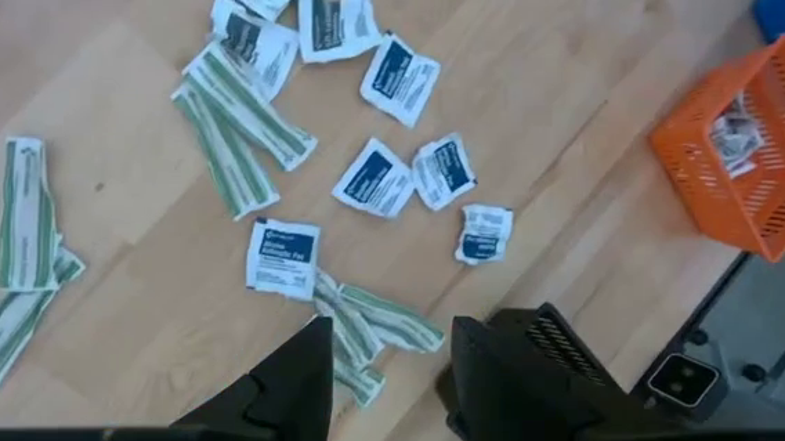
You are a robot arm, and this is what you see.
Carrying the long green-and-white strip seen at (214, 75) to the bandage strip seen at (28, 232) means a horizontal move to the left in the frame.
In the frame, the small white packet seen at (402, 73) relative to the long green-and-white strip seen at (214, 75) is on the right.
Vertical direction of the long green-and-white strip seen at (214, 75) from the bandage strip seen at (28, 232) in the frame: up
